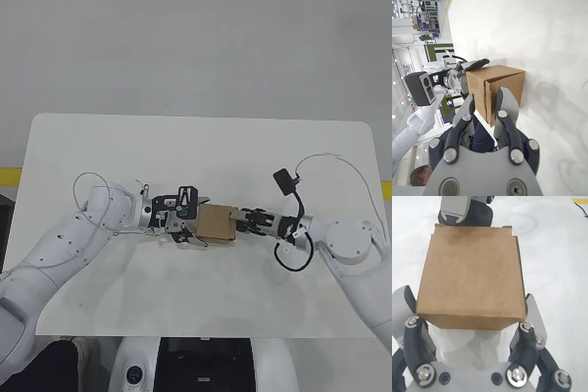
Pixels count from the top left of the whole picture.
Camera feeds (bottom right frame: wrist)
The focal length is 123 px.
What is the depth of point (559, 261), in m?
0.202
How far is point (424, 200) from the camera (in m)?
0.283
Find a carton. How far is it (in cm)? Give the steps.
Location: (472, 275)
Edges: (421, 276), (522, 279)
Size in the image = sqrt((522 - 421)**2 + (279 - 276)**2) = 101 px
Real size ~ 8.0 cm
Depth = focal length * real size / size in the image = 123 * 8.0 / 101 = 9.7 cm
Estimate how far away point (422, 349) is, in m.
0.074
